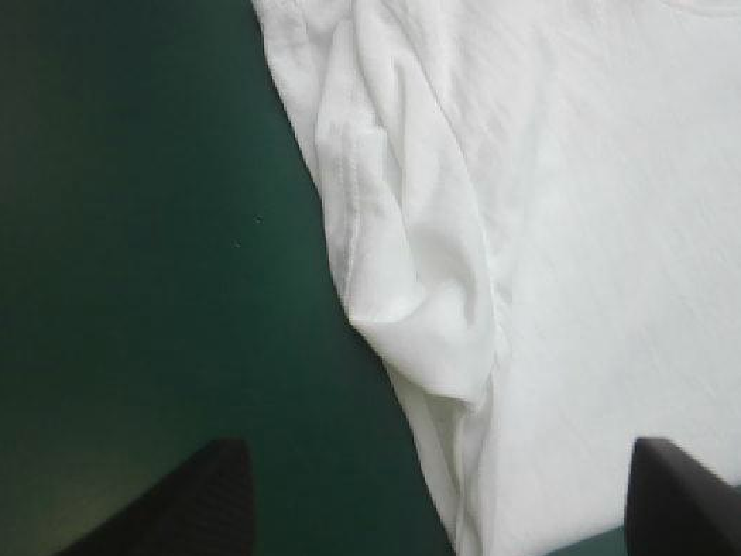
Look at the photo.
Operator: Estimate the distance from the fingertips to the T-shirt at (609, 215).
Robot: about 21.8cm
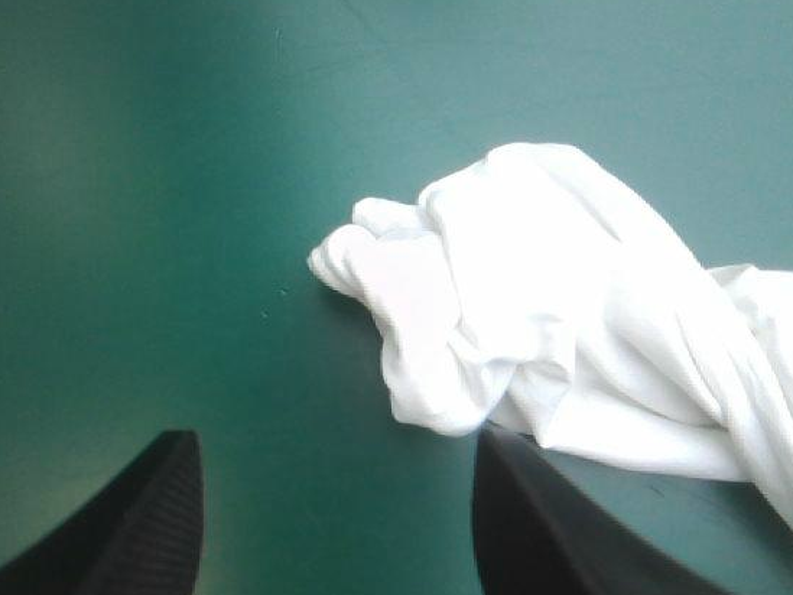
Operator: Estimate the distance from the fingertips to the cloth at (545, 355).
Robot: about 17.6cm
